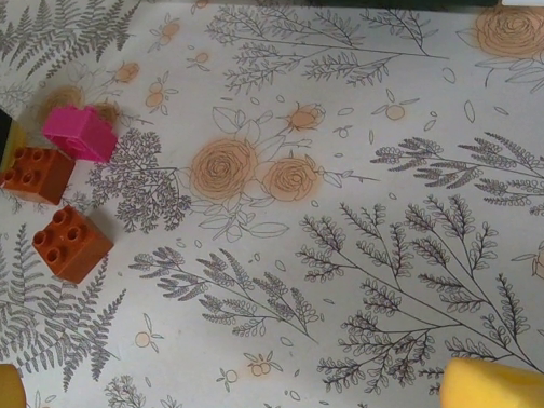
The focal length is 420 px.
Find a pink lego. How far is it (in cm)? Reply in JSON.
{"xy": [77, 131], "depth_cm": 25.0}
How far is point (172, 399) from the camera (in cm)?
20.3
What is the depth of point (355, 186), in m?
0.214
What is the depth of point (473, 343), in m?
0.172
